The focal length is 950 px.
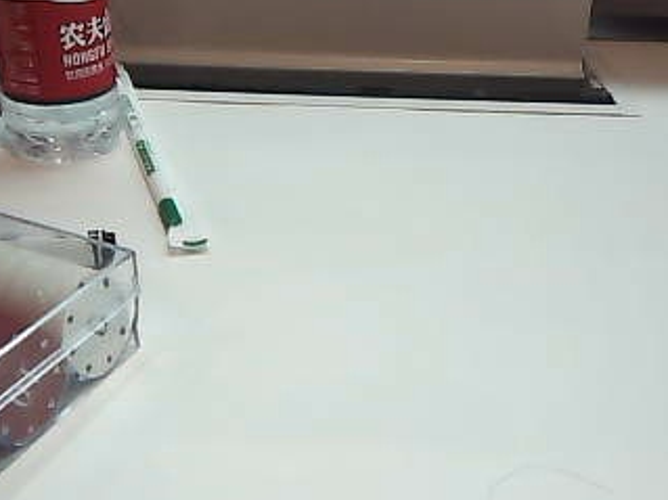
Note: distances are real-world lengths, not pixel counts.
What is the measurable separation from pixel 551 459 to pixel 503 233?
16.4cm

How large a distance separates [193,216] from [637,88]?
343mm

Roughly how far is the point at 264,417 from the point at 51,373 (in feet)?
0.251

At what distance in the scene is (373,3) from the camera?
2.250 feet

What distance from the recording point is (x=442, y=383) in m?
0.359

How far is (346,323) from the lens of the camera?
0.393 meters

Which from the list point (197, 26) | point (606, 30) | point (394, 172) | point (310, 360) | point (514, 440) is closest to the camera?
point (514, 440)

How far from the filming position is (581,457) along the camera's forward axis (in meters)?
0.327

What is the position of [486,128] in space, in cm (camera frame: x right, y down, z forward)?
(9.2, -7.3, 58.5)

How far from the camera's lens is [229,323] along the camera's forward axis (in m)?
0.389

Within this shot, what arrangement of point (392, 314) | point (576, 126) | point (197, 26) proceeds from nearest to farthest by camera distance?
point (392, 314) → point (576, 126) → point (197, 26)

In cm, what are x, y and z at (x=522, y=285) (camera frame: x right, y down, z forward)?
(8.4, 1.6, 42.6)

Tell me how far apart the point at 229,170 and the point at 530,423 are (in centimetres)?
24.4

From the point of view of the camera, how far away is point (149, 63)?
0.681m

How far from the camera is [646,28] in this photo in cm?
75.7

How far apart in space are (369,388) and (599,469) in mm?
87

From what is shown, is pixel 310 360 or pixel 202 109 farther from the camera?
pixel 202 109

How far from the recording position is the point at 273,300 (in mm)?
407

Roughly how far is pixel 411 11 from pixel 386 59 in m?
0.037

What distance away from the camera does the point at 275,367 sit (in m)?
0.364

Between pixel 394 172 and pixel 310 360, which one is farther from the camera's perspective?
pixel 394 172

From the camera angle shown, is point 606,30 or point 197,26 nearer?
point 197,26

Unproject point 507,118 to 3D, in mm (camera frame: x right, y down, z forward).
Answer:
(107, -81, 601)
